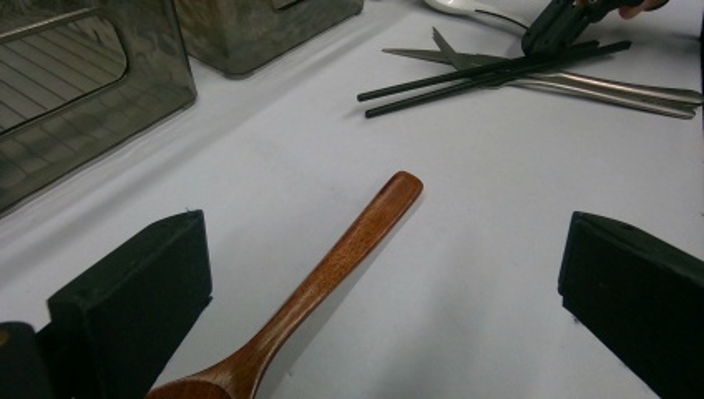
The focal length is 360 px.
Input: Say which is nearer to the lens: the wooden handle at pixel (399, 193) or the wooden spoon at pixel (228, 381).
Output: The wooden spoon.
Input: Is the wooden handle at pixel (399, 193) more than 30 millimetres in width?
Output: No.
